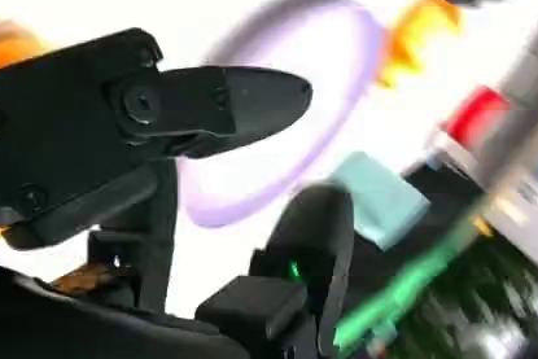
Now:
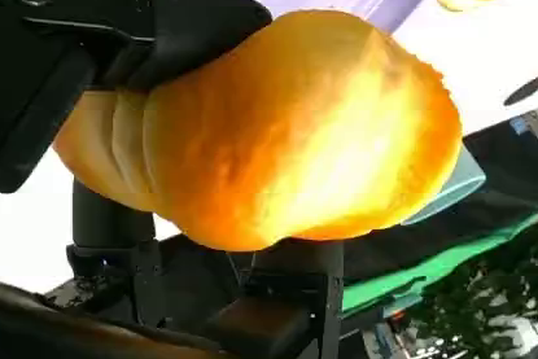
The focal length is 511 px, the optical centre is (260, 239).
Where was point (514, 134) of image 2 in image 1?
[433, 172]
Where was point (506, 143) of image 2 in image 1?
[427, 179]
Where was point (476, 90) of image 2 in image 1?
[400, 143]
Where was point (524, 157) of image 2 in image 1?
[445, 186]
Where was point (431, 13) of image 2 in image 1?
[365, 104]
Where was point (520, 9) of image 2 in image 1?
[415, 88]
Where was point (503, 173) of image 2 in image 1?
[433, 202]
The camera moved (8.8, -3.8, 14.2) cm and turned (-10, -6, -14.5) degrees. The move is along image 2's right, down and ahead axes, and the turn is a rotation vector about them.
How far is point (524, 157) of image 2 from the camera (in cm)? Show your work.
Same point in image 1: (445, 186)
Lens distortion: small
With the camera's turn undone = (445, 186) rotated by (10, 6, 14.5) degrees = (533, 149)
Disparity in x = 533 − 524 = 9 px, too small to triangulate
Depth ≈ 93.3 cm
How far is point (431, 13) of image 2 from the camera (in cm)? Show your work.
Same point in image 1: (365, 104)
Lens distortion: small
With the camera's turn undone = (365, 104) rotated by (10, 6, 14.5) degrees = (476, 39)
Disparity in x = 476 − 431 = 45 px
Pixels from centre = 476 − 260 = 216 px
Depth = (focal length × move right − pixels from centre × move ahead) / disparity = (511 × 8.8 − 216 × 14.2) / 45 = (4496.8 − 3067.2) / 45 = 1429.6 / 45 = 31.8 cm
